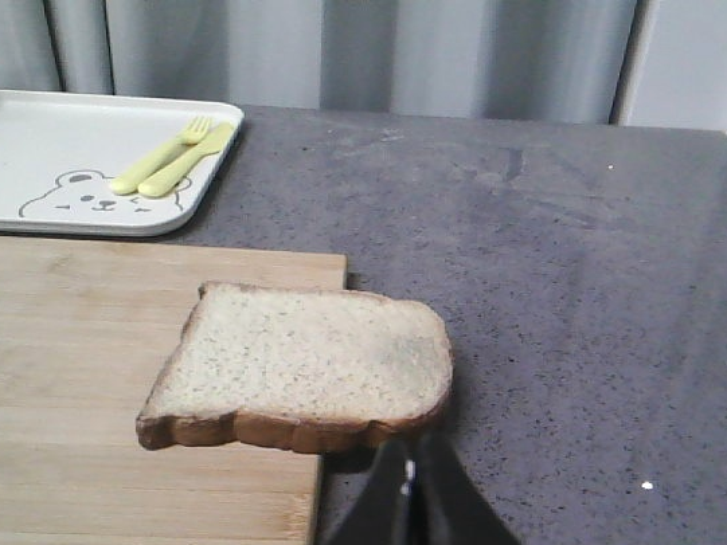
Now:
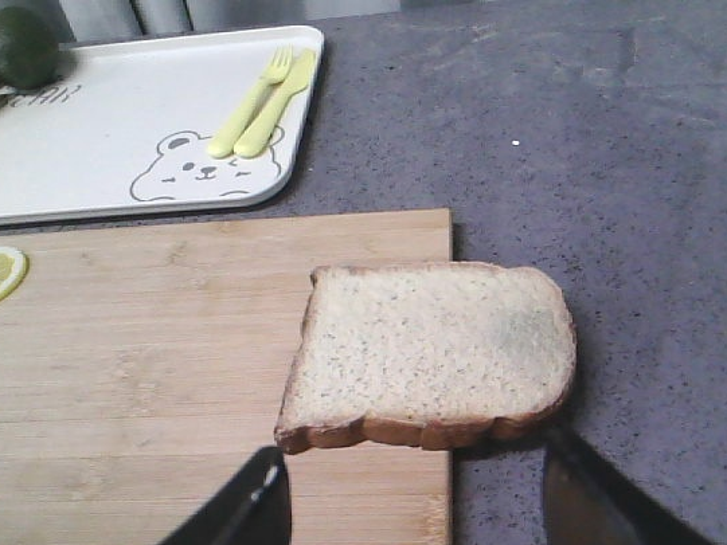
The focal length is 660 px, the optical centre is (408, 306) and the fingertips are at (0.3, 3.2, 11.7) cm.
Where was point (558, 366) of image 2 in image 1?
[435, 383]
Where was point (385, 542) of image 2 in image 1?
[241, 536]
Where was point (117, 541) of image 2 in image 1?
out of view
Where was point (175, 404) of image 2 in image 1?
[29, 396]
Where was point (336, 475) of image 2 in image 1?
[198, 471]
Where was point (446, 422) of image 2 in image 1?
[321, 421]
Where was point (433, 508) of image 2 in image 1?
[297, 505]
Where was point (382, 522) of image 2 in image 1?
[241, 517]
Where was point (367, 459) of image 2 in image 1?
[234, 459]
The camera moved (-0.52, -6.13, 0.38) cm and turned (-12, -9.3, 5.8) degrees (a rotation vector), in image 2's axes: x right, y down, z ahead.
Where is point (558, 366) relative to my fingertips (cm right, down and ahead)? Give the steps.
Same point in image 1: (435, 383)
Lens distortion: small
Corrected for the turn = (435, 383) rotated by (12, 9.3, -5.8) degrees = (545, 236)
Shift in y = 236 - 366 = -130 px
Pixels from centre = 236 - 306 = -70 px
Depth = (focal length * move down - pixels from centre * move ahead) / shift = (660 * (-6.13) - (-70) * 0.38) / (-130) = (-4045.8 - (-26.6)) / (-130) = -4019.2 / (-130) = 30.9 cm
Right of the camera = (x - centre x) * depth / focal length = (558 - 408) * 30.9 / 660 = 7.0 cm
Down from the camera = (y - centre y) * depth / focal length = (366 - 306) * 30.9 / 660 = 2.8 cm
From the fingertips = (right, down, depth) - fingertips = (7.0, 2.8, 30.9) - (0.3, 3.2, 11.7) = (6.7, -0.4, 19.2) cm
Between the fingers? no
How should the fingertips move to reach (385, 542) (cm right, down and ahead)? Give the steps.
Same point in image 1: (241, 536)
Lens distortion: small
Corrected for the turn = (241, 536) rotated by (12, 9.3, -5.8) degrees = (372, 395)
Shift in y = 395 - 542 = -147 px
Pixels from centre = 395 - 306 = 89 px
Depth = (focal length * move down - pixels from centre * move ahead) / shift = (660 * (-6.13) - 89 * 0.38) / (-147) = (-4045.8 - 33.82) / (-147) = -4079.62 / (-147) = 27.8 cm
Right of the camera = (x - centre x) * depth / focal length = (385 - 408) * 27.8 / 660 = -1.0 cm
Down from the camera = (y - centre y) * depth / focal length = (542 - 306) * 27.8 / 660 = 9.9 cm
From the fingertips = (right, down, depth) - fingertips = (-1.0, 9.9, 27.8) - (0.3, 3.2, 11.7) = (-1.3, 6.7, 16.1) cm
Between the fingers? no
